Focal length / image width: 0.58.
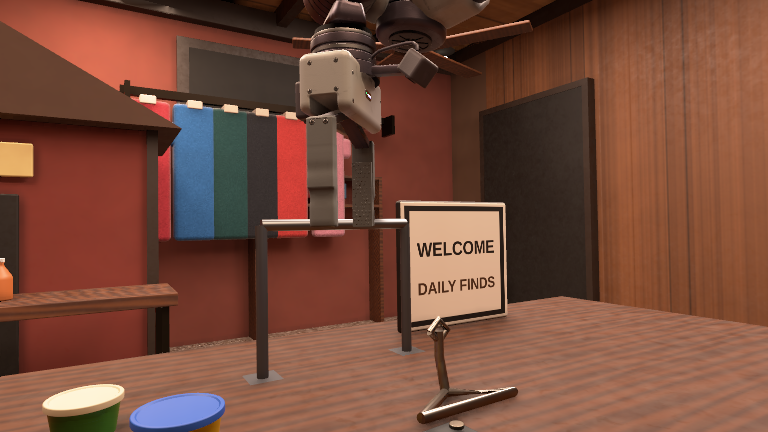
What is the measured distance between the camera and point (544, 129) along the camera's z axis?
443.1 centimetres

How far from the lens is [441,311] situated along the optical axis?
3.993 ft

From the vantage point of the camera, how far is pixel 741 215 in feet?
10.257

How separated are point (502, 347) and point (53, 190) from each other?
2.590 meters

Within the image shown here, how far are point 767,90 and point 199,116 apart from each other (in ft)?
13.871

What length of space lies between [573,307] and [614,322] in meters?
0.230

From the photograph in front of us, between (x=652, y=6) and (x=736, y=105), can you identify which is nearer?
(x=736, y=105)

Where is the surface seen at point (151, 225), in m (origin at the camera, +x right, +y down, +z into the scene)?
(-1.388, 0.057, 2.713)

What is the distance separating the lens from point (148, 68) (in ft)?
13.151

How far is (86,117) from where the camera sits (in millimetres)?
2457

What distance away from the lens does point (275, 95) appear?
452.5 cm

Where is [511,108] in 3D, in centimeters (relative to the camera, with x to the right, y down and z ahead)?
(134.5, -113.4, 479.4)

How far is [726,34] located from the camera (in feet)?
10.499

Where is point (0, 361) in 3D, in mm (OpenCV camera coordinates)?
(-1967, 746, 2332)

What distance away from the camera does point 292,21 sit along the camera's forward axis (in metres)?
4.595

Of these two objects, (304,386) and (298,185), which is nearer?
(304,386)

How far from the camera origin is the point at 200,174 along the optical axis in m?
3.917

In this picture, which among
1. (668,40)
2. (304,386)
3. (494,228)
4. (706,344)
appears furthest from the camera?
(668,40)

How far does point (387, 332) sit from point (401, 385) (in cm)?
39.0

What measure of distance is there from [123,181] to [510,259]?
364.0 centimetres

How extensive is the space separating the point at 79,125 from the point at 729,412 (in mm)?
3035

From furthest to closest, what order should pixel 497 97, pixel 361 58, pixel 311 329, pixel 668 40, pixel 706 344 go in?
pixel 497 97 > pixel 311 329 > pixel 668 40 > pixel 706 344 > pixel 361 58

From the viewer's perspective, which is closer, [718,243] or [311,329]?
[718,243]
